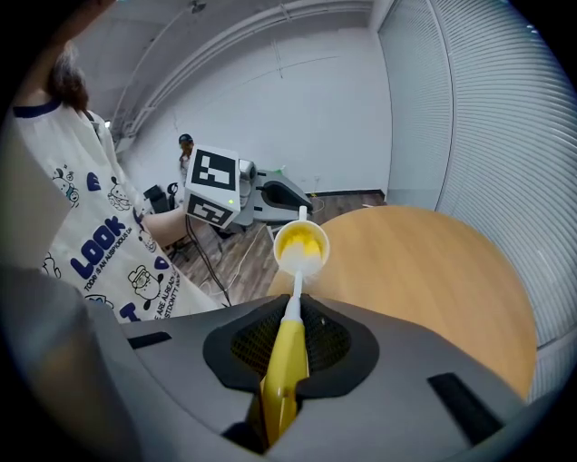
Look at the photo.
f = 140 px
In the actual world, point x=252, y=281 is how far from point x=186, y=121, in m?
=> ~3.264 meters
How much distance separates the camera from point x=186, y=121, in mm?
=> ~1949 millimeters
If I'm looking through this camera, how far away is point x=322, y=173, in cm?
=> ~206.6 centimeters
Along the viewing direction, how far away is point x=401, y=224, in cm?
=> ~46.3 centimeters
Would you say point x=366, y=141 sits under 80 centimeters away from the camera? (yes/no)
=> No
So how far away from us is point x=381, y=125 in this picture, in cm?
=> ~127.6 centimeters
